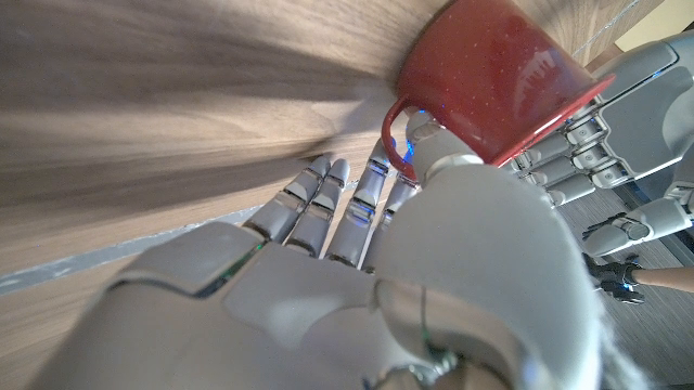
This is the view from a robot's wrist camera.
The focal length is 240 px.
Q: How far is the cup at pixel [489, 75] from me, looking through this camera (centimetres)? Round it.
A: approximately 11 cm
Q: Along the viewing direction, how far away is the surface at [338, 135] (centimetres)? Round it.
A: approximately 16 cm
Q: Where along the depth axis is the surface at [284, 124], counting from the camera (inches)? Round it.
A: approximately 5 in
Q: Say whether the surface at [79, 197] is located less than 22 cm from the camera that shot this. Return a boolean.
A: true
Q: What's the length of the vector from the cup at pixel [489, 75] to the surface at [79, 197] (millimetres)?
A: approximately 181 mm
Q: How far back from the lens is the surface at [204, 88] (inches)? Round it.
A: approximately 3 in
